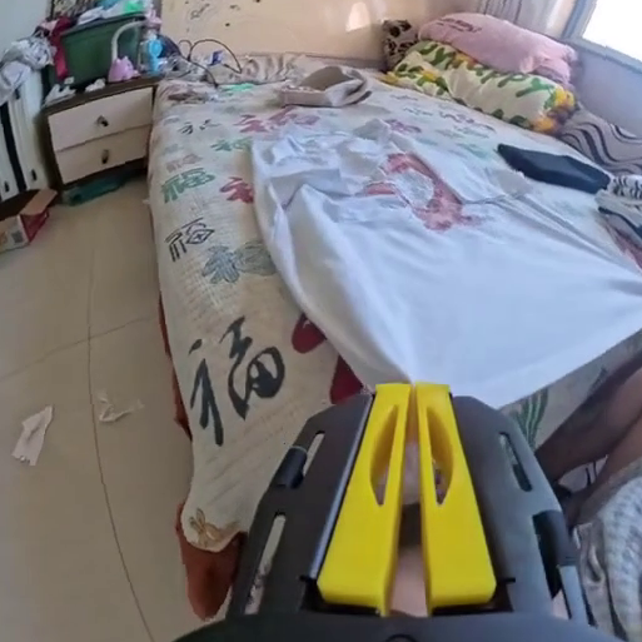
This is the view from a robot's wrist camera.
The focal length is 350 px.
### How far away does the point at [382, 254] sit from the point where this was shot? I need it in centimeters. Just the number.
39.3

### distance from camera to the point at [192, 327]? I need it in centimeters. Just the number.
34.7

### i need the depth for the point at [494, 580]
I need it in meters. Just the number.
0.048

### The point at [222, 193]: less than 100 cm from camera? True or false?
True

